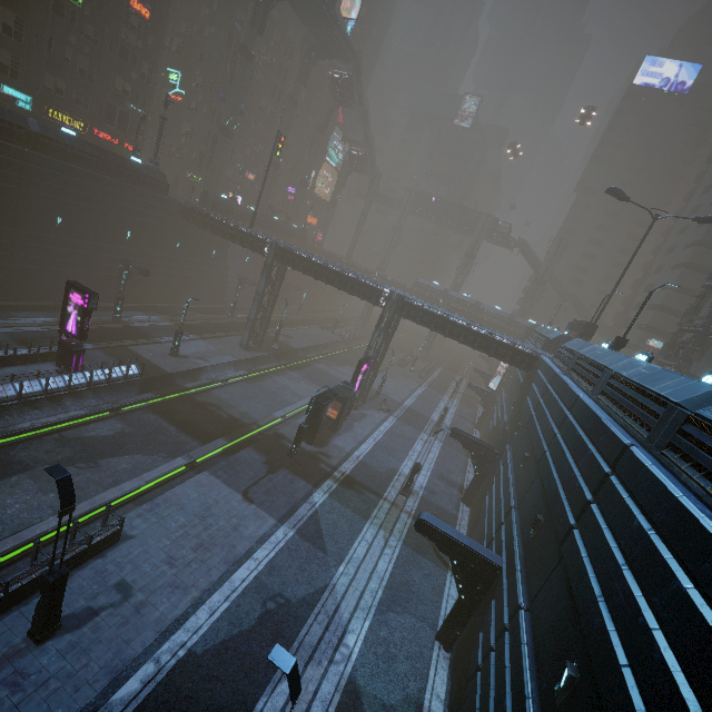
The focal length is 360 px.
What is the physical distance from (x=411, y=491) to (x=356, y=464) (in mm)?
4322

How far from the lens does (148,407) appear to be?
24922 mm

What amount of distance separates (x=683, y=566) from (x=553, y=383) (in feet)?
49.3

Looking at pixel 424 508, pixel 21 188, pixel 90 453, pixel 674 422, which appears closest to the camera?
pixel 674 422

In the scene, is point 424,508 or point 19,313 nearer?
point 424,508

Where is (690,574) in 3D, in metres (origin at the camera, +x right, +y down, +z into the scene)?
(5.66, 3.70, 6.03)

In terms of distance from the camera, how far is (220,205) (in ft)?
147

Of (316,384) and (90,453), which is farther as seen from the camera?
(316,384)

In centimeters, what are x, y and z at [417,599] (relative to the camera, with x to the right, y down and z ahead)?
(297, 1169, 1712)

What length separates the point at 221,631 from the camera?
12.7m

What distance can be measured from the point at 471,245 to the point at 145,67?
57.0m

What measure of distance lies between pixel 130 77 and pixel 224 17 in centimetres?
1647

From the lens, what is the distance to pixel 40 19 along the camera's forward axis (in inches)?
1219

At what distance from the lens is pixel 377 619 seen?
1540 cm

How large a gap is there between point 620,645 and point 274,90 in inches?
2859

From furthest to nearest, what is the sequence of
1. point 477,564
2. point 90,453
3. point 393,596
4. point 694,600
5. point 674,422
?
point 90,453
point 393,596
point 477,564
point 674,422
point 694,600

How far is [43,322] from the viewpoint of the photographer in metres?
28.3

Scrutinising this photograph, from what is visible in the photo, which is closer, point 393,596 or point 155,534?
point 155,534

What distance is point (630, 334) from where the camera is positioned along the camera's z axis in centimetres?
5312

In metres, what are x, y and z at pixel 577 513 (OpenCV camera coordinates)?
(6.40, 4.54, 10.27)

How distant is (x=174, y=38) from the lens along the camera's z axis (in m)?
46.6

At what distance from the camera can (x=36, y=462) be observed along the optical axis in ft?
57.6

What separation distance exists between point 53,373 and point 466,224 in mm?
71085
